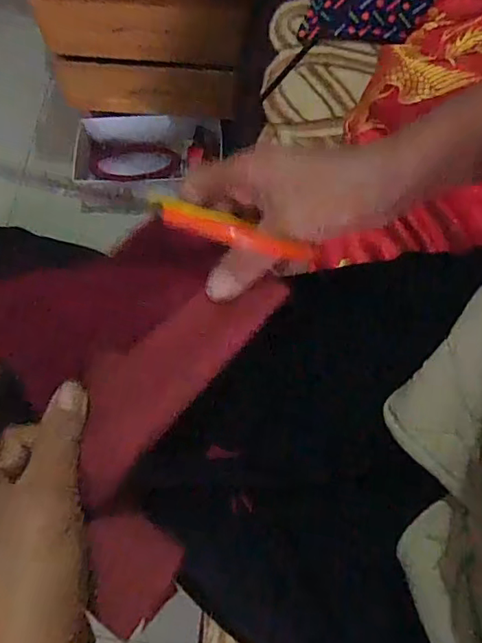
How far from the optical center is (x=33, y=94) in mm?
1625

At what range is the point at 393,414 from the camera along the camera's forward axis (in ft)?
1.082

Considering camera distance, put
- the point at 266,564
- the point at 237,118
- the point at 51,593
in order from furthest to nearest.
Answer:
the point at 237,118 → the point at 266,564 → the point at 51,593

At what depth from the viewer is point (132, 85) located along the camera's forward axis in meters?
0.967

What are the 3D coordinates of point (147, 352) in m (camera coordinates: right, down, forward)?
(-0.053, 0.015, 0.311)

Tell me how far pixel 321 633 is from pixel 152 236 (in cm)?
28.5

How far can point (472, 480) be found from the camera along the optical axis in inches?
12.16

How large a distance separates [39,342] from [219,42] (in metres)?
0.725

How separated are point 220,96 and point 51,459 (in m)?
0.872

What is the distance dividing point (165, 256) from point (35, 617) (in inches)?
7.41

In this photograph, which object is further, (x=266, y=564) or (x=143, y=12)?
(x=143, y=12)

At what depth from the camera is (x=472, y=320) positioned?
0.339 metres

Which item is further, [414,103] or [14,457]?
[414,103]

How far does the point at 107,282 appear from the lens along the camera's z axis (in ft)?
1.081

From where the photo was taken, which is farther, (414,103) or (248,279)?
(414,103)

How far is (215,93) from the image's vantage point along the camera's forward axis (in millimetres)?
979

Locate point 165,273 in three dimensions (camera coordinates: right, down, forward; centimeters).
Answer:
(-4.5, -3.1, 32.9)

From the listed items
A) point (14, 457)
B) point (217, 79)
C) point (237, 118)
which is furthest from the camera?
point (237, 118)

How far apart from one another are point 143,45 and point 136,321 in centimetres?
74.0

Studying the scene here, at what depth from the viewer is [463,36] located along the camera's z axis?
1.816 ft

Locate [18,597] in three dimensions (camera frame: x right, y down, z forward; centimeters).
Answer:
(-8.7, 10.5, 23.0)

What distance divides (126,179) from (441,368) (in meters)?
0.815

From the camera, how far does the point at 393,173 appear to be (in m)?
0.295
